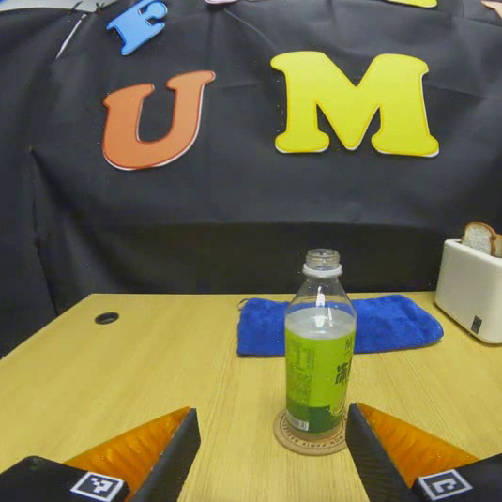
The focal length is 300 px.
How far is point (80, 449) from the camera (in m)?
0.22
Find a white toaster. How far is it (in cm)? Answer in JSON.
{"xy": [485, 296], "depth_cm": 39.6}
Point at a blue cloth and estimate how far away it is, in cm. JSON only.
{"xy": [398, 326], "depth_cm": 44.9}
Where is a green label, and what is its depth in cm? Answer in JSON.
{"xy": [319, 357], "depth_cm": 21.2}
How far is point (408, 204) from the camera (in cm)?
54.5
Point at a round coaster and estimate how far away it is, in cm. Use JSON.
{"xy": [314, 446], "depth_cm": 24.8}
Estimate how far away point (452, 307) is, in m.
0.49
